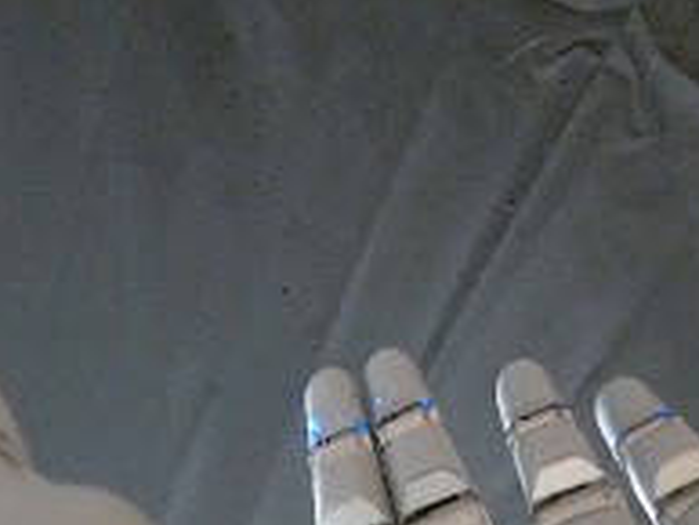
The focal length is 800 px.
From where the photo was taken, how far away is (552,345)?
0.569 m

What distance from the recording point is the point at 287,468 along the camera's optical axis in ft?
2.214

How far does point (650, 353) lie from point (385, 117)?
0.249m

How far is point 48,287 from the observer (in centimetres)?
80.9

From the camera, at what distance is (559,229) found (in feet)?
1.862

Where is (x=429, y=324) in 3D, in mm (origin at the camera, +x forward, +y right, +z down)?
(612, 61, 46)

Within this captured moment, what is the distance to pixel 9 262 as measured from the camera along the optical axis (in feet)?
2.744

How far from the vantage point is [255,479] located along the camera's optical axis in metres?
0.690

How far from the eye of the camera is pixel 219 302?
707 millimetres

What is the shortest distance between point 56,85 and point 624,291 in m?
0.543

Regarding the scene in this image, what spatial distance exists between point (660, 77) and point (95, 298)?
52.0cm

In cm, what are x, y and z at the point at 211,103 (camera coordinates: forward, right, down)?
(70.8, -11.2, -11.4)

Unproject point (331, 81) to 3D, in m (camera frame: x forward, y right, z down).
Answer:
(0.651, -0.012, -0.120)

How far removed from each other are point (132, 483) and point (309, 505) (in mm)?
202

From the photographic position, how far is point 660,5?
1.773 feet

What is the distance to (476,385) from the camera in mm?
596

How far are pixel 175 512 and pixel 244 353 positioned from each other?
0.543 ft
